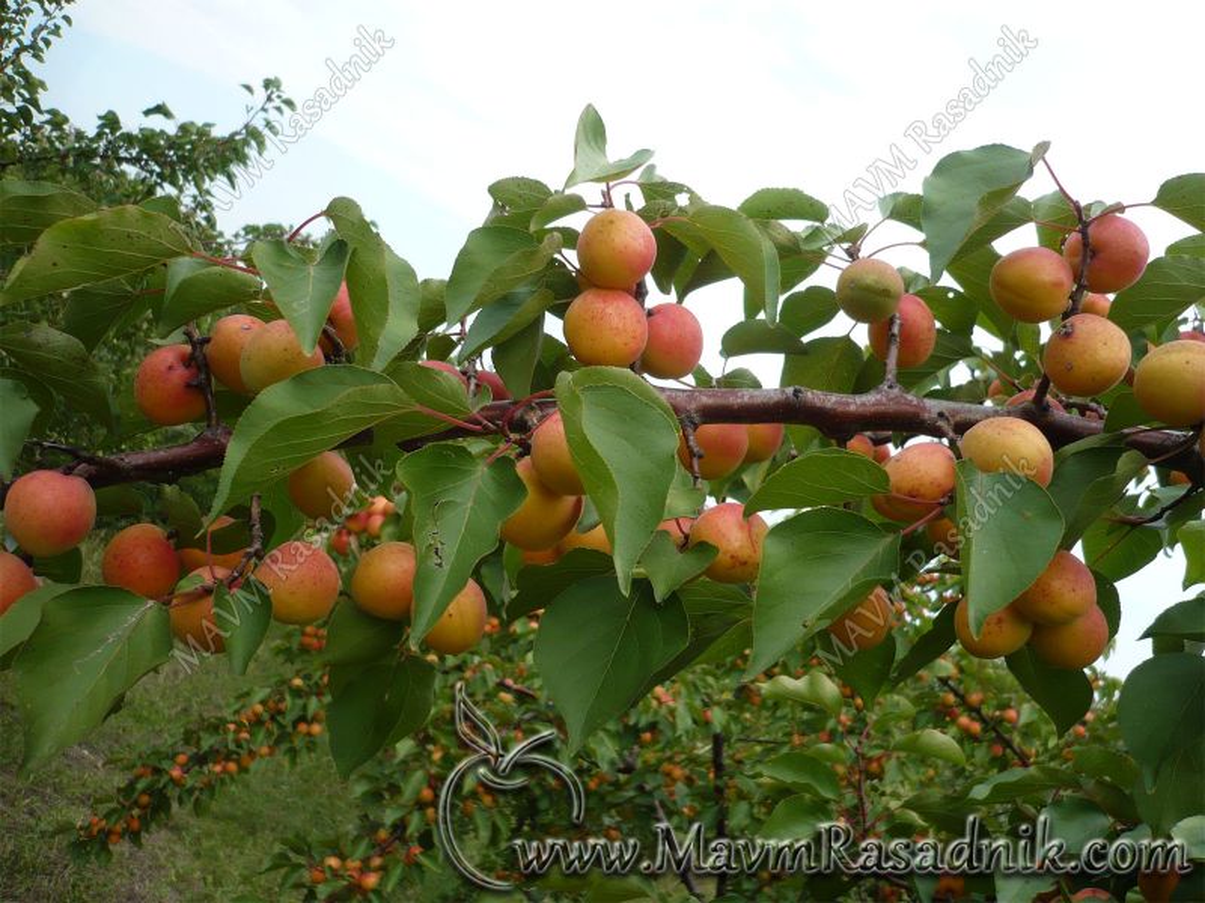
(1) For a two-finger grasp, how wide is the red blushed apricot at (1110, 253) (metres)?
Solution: 0.039 metres
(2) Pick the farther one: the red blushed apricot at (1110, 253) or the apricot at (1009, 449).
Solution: the red blushed apricot
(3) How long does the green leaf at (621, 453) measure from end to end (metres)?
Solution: 0.088 metres
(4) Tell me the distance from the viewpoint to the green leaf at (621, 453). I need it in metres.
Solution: 0.614 metres
